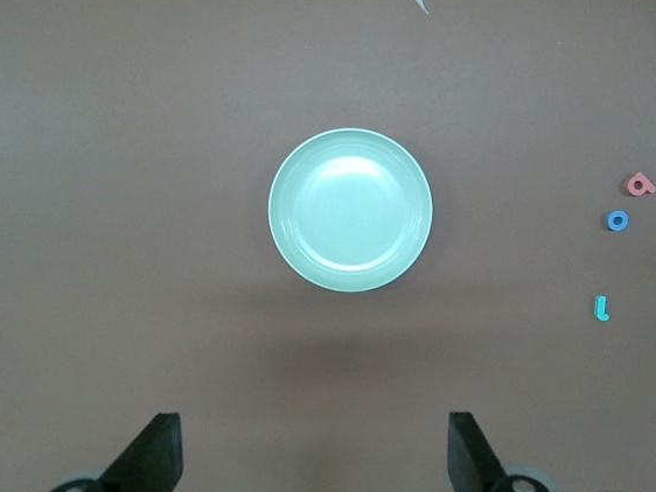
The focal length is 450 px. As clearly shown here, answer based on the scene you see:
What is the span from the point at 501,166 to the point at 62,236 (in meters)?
0.567

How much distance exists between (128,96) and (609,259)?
0.635m

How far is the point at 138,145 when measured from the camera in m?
0.575

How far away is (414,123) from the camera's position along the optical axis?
21.61 inches

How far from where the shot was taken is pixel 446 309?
0.578 m

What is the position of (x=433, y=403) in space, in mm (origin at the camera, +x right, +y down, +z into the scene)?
(141, 211, 596)

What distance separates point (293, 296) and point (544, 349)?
1.097 feet

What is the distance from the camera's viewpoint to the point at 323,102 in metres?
0.553

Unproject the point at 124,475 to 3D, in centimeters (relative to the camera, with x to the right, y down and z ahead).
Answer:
(-5.2, 5.8, 11.5)

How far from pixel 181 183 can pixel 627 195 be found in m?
0.556

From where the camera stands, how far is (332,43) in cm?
54.2

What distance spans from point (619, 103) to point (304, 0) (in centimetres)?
39.7

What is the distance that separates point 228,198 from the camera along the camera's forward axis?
577 millimetres

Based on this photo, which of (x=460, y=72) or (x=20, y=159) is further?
(x=20, y=159)

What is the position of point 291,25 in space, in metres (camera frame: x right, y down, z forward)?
(-0.044, -0.264, 0.543)

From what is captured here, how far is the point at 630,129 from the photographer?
532mm

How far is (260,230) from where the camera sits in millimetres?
579

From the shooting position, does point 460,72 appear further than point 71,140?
No

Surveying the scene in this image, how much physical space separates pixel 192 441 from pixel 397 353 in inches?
12.19

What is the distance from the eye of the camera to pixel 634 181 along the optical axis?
20.98 inches

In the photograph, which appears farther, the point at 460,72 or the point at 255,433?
the point at 255,433
